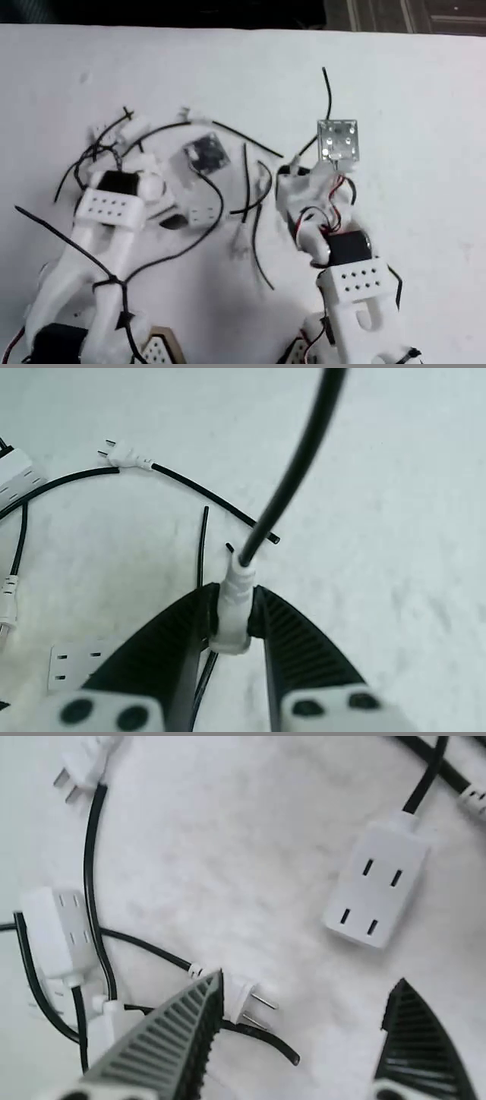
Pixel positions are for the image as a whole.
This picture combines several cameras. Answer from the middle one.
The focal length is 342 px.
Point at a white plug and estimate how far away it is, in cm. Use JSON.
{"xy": [229, 626], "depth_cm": 12.7}
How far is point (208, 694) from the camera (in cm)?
21.2
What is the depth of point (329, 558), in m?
0.238
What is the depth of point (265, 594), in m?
0.131
